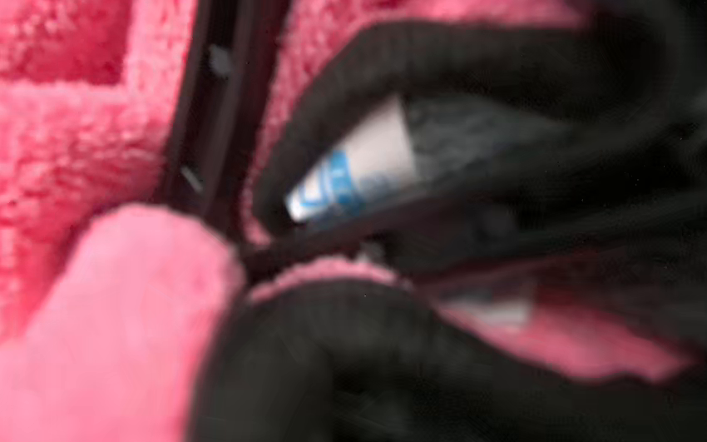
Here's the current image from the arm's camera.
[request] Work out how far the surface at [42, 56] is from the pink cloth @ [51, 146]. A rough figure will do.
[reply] About 1 cm apart.
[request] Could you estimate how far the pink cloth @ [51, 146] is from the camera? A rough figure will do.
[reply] Depth: 6 cm.
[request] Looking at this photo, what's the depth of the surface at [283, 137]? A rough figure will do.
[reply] Depth: 6 cm.
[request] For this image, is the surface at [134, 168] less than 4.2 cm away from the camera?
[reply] No.
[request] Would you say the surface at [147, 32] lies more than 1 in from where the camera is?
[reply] Yes.
